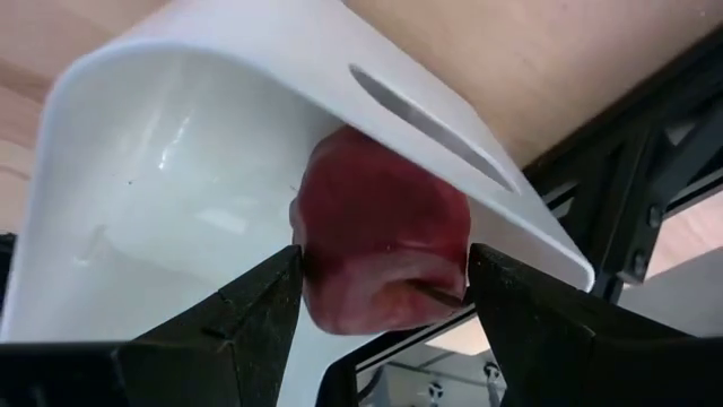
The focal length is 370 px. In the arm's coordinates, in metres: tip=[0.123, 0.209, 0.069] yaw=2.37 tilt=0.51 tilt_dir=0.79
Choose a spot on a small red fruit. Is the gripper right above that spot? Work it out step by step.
Small red fruit: at (384, 231)
Spot straight below the gripper: (397, 265)
Error right in the image ≈ -0.004 m
Error up in the image ≈ 0.013 m
Image right, in the arm's axes = (cos(yaw), sin(yaw)) = (cos(2.37), sin(2.37)) = (-0.717, 0.697)
Image up, in the arm's axes = (-sin(yaw), cos(yaw)) = (-0.697, -0.717)
Move = error right × image right + error up × image up = -0.004 × (-0.717, 0.697) + 0.013 × (-0.697, -0.717) = (-0.006, -0.012) m
New position = tip + move = (0.123, 0.209) + (-0.006, -0.012) = (0.117, 0.197) m
Distance to move = √((-0.006)² + (-0.012)²) = 0.013 m
Lined up (within 0.02 m)? 0.013 < 0.02, so yes
